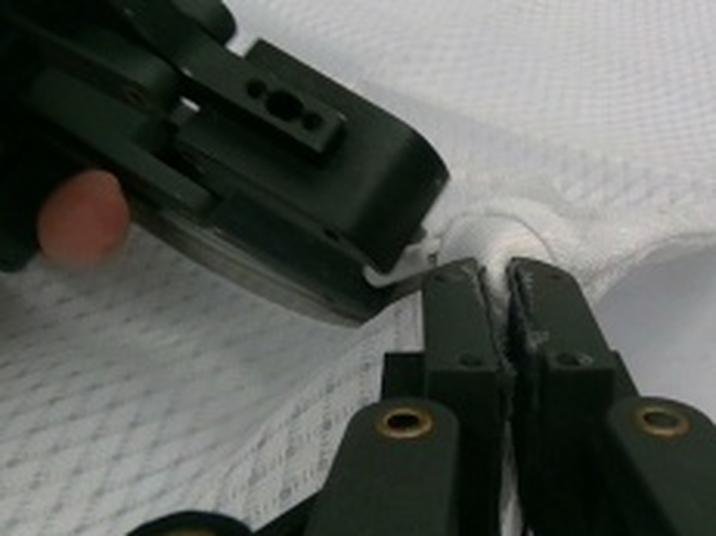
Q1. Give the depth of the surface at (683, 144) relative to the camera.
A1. 230 mm

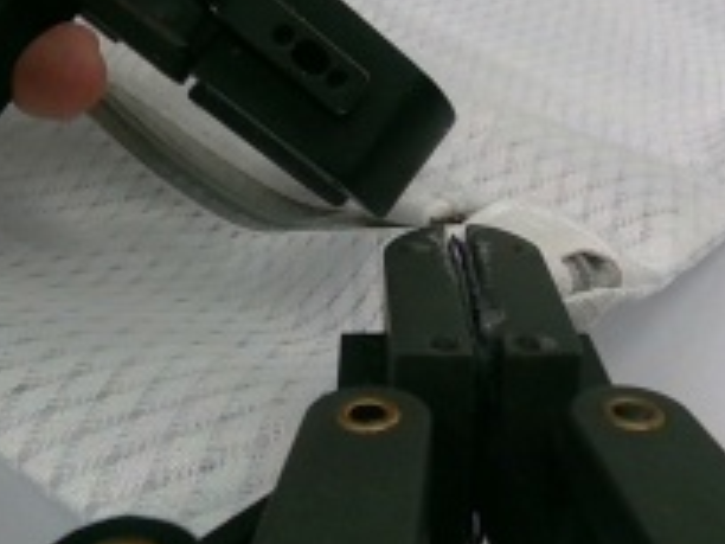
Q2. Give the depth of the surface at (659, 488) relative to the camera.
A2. 60 mm

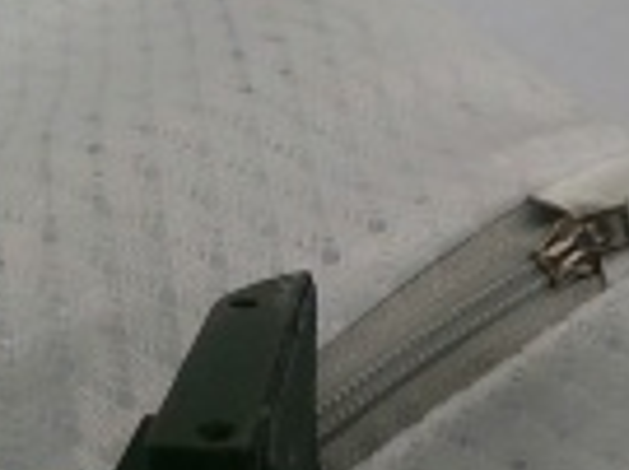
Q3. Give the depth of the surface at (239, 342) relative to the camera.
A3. 91 mm

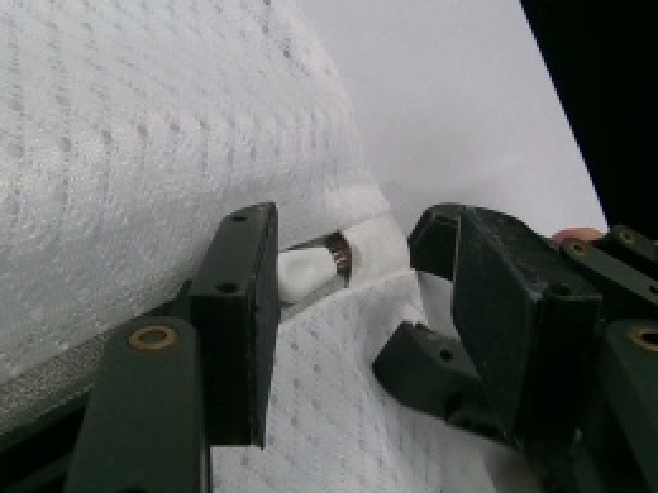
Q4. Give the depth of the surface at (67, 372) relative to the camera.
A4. 83 mm

